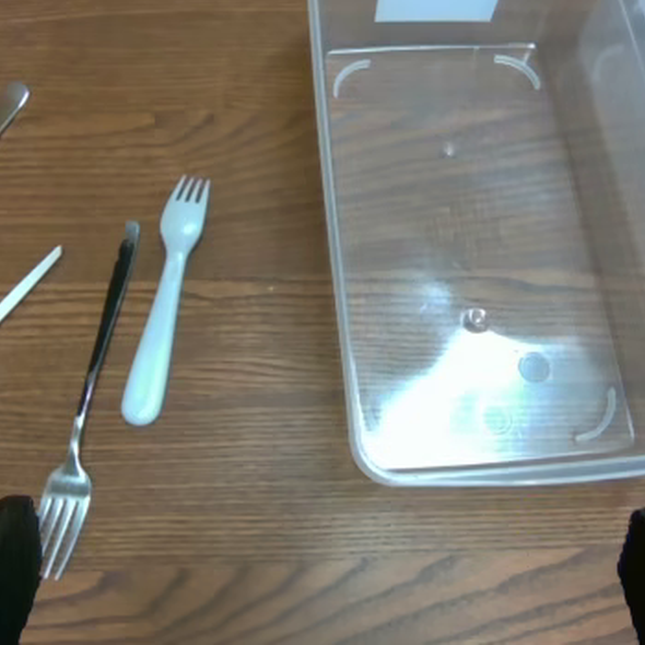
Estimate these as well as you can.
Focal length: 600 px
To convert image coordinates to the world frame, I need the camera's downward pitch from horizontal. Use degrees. 71
